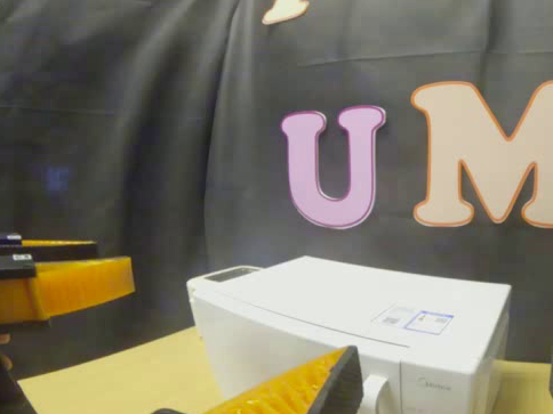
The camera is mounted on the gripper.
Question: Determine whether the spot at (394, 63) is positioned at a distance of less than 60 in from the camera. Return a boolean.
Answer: True

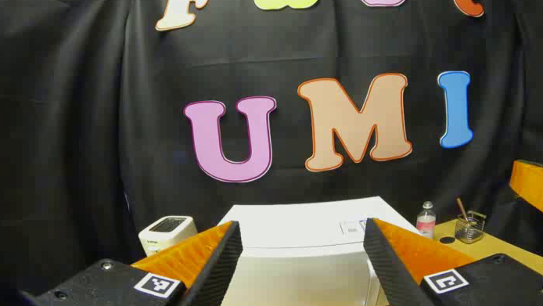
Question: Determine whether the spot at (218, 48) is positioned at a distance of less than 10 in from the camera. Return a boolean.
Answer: False

